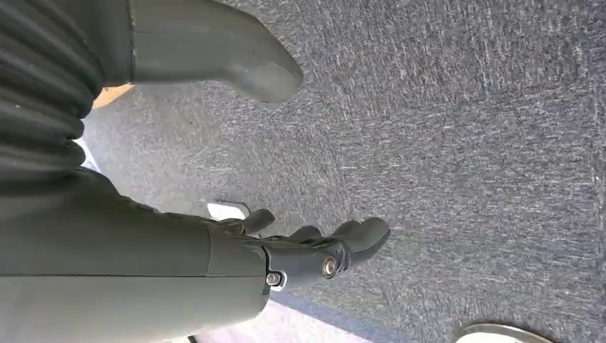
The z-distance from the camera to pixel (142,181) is 197.3 centimeters.
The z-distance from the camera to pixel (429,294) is 85.3 centimeters.
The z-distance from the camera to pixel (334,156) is 84.9 centimeters.
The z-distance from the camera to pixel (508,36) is 49.4 centimeters.
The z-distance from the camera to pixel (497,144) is 57.5 centimeters.
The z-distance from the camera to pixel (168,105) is 130.9 centimeters.
